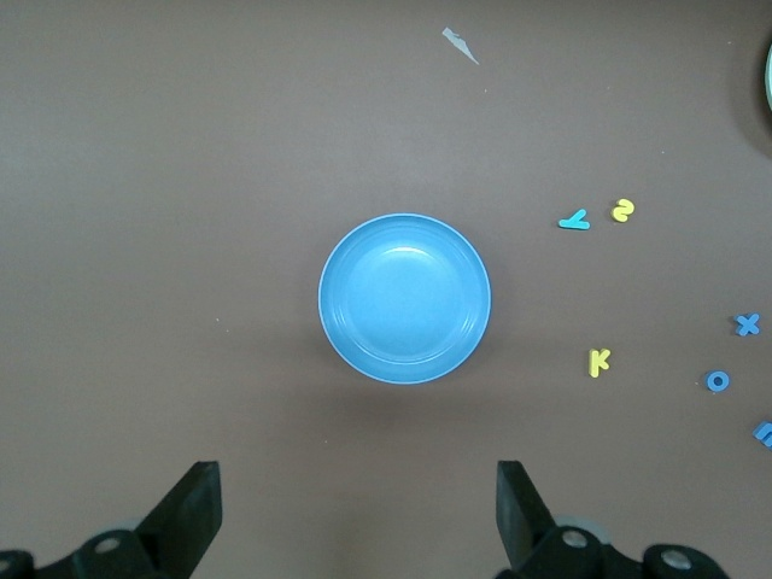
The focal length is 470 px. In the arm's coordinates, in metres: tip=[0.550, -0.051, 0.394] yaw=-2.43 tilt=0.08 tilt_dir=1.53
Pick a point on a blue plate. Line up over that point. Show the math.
Blue plate: pixel (403, 284)
Spot straight below the gripper: (400, 297)
Offset right in the image ≈ 0.004 m
Offset up in the image ≈ 0.015 m
Image right, in the arm's axes = (cos(yaw), sin(yaw)) = (cos(-2.43), sin(-2.43)) = (-0.757, -0.653)
Image up, in the arm's axes = (-sin(yaw), cos(yaw)) = (0.653, -0.757)
Move = offset right × image right + offset up × image up = 0.004 × (-0.757, -0.653) + 0.015 × (0.653, -0.757) = (0.007, -0.014) m
Target = tip + move = (0.550, -0.051) + (0.007, -0.014) = (0.557, -0.065) m
Distance to move = √(0.007² + (-0.014)²) = 0.016 m
Lined up before the move (within 0.02 m)? 0.016 < 0.02, so yes
